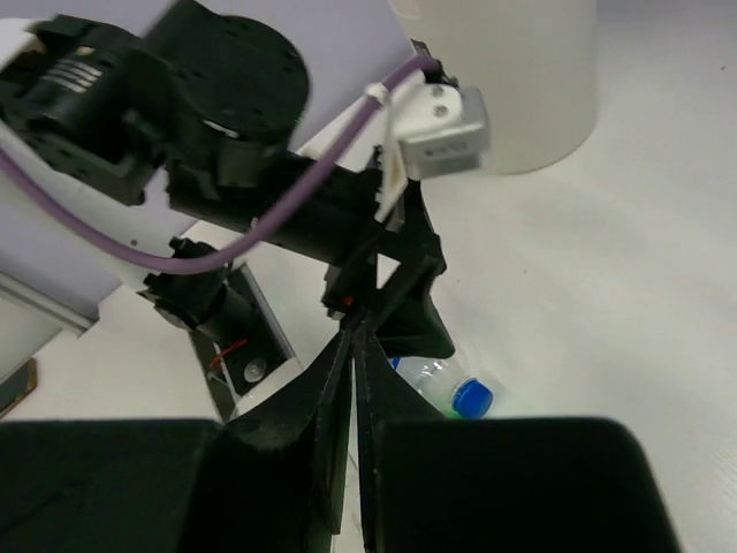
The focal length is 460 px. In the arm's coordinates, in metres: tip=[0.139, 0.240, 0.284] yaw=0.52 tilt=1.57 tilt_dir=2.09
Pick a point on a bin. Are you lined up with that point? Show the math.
Bin: at (518, 81)
Spot straight below the gripper: (522, 513)
Error right in the image ≈ 0.095 m
Error up in the image ≈ 0.318 m
Image right, in the arm's axes = (cos(yaw), sin(yaw)) = (cos(0.52), sin(0.52)) = (0.868, 0.497)
Image up, in the arm's axes = (-sin(yaw), cos(yaw)) = (-0.497, 0.868)
Move = error right * image right + error up * image up = 0.095 * (0.868, 0.497) + 0.318 * (-0.497, 0.868) = (-0.076, 0.323) m
New position = tip + move = (0.139, 0.240) + (-0.076, 0.323) = (0.063, 0.563) m
Length of the move = sqrt((-0.076)^2 + 0.323^2) = 0.332 m
Lined up (within 0.02 m)? 0.332 >= 0.02, so no
